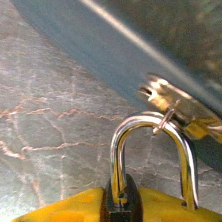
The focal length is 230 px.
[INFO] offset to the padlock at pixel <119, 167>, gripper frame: Left 1 millimetre / up 22 millimetres / back 7 millimetres
